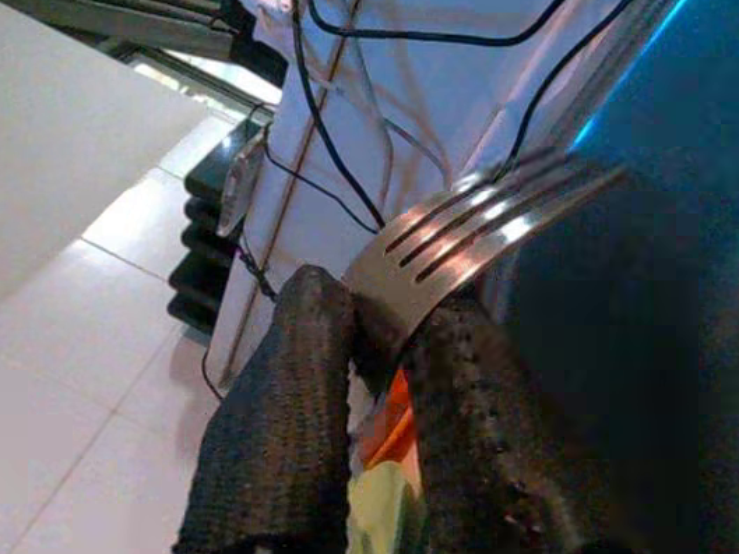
**Which is closer: the surface at 451,24, the surface at 460,436?**
surface at 460,436

**what is distance of the surface at 83,536 to the camera
[millimetres] Just the number.**
802

**Estimate the camera's range to the surface at 335,207. [millimetres] Just the number.**
628

**What's the depth to the surface at 30,434? [millimetres] Just the number.**
849

**How far from the camera would you say the surface at 240,542 is? [millimetres] Just the number.**
56

